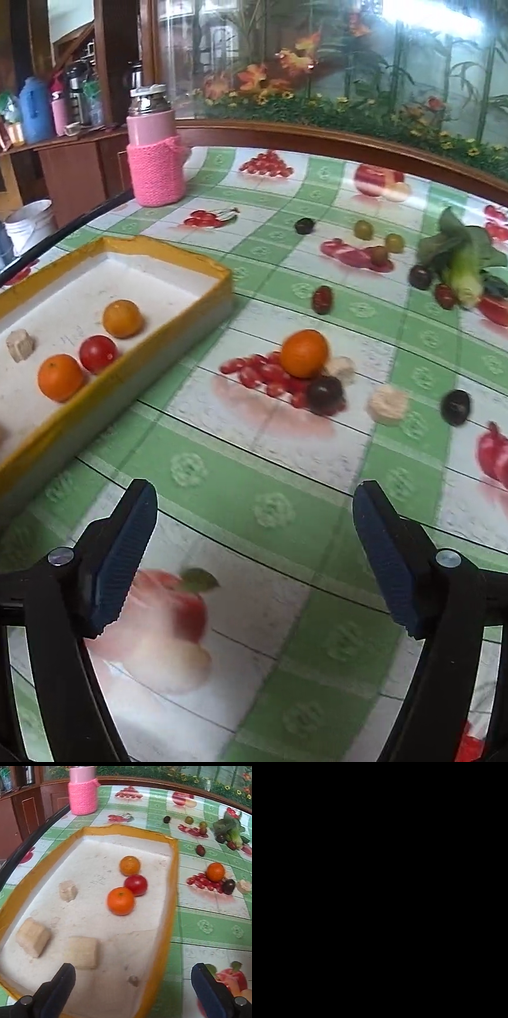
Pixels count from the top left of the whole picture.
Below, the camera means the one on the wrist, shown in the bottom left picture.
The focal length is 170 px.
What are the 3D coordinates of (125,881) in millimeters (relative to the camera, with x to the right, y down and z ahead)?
(-1, -14, 227)

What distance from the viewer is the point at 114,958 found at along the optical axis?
175 millimetres

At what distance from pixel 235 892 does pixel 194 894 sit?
95mm

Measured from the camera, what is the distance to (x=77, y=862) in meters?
0.286

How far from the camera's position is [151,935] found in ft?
0.645

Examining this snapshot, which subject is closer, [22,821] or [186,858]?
[186,858]

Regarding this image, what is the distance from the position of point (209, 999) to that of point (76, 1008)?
0.127 metres

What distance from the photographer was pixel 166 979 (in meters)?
0.161

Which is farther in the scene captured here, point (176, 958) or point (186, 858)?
point (186, 858)

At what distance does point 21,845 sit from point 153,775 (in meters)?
1.125

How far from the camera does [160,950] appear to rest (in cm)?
14.1

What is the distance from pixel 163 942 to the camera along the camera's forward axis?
0.144 meters

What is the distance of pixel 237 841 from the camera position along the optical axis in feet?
1.242

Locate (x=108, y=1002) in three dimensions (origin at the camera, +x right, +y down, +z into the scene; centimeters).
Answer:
(-1.9, 10.6, 14.0)

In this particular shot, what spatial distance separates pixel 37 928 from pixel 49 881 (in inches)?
4.14

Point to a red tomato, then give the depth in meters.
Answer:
(135, 885), 0.223 meters

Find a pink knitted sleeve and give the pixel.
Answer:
(83, 796)

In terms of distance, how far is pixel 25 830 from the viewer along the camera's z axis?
1.228 m

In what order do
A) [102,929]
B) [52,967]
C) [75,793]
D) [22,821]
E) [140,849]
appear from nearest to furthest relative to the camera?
[52,967] → [102,929] → [140,849] → [75,793] → [22,821]
